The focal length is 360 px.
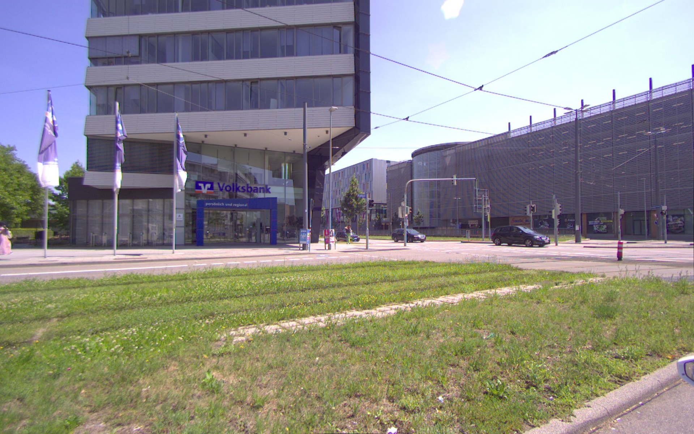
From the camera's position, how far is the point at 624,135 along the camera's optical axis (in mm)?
61093

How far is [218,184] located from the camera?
3065 cm

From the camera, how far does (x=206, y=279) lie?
9483 millimetres

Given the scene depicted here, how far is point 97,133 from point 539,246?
3329 centimetres

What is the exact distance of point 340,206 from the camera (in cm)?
3658

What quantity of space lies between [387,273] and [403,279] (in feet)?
3.11

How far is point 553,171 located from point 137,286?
262 feet

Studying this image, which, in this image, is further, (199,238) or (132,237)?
(132,237)

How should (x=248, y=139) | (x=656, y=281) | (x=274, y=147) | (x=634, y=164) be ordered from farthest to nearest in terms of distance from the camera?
(x=634, y=164), (x=274, y=147), (x=248, y=139), (x=656, y=281)

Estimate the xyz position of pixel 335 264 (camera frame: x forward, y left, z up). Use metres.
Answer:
(13.18, 0.51, -1.58)

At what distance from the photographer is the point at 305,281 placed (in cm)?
871

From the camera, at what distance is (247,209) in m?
36.2

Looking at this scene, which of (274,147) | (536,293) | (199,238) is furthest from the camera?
(274,147)

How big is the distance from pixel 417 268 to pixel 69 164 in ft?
260

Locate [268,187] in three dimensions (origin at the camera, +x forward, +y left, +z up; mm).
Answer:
(33036, 7511, 2850)

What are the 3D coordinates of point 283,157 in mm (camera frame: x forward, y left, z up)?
(33620, 6240, 5673)

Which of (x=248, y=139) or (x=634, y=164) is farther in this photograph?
(x=634, y=164)

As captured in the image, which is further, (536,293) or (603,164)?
(603,164)

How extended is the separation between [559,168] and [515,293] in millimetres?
75425

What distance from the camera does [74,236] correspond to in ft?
99.8

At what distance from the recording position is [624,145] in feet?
213

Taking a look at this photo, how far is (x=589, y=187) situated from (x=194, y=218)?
68746mm

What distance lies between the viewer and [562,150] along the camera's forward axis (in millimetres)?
70660
